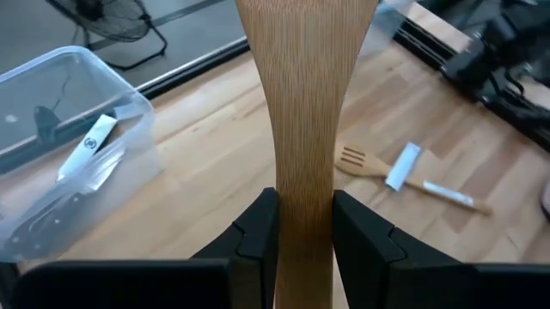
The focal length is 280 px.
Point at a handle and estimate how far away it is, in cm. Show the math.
Pixel: (462, 200)
Edge pixels: (407, 179), (492, 211)
Size in the image = √((492 - 407)² + (211 - 179)²) = 91 px
True size ≈ 16.0 cm
Depth = focal length · true size / size in the image = 280 · 16.0 / 91 = 49.2 cm
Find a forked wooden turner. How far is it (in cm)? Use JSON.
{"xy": [306, 33], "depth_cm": 8.6}
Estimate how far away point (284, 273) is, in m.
0.097
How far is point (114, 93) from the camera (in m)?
0.397
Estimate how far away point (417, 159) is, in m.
0.527
